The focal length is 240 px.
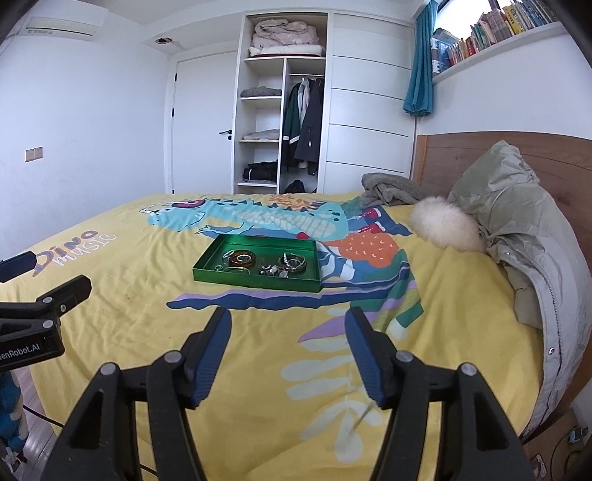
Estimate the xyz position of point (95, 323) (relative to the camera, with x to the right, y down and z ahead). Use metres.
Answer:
(-0.406, 0.165, 0.324)

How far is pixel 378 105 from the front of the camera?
1503 millimetres

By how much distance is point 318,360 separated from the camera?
0.34 metres

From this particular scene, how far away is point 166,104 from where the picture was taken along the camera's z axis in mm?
2158

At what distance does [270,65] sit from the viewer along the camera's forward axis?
165.1 cm

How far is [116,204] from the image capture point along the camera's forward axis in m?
1.79

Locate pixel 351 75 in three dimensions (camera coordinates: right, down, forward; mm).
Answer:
(428, -1258, 1440)

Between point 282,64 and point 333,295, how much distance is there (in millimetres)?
1987

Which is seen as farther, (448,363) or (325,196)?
(325,196)

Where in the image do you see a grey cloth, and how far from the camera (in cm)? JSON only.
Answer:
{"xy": [388, 191], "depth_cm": 95.5}

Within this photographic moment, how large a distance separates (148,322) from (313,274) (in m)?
0.40

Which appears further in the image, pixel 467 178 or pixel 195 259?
pixel 195 259

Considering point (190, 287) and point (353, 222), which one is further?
point (353, 222)

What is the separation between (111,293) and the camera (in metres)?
0.42

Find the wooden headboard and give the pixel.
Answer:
(525, 152)

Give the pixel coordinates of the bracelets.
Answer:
[292,263]

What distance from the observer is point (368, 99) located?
1496mm

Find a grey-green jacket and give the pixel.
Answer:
[530, 235]

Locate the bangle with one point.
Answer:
(243,257)

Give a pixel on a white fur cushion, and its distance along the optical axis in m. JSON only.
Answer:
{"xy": [445, 227], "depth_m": 0.515}

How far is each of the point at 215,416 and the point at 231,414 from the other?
0.02 metres

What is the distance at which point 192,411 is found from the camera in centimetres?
23.0

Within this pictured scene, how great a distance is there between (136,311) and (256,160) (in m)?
2.11
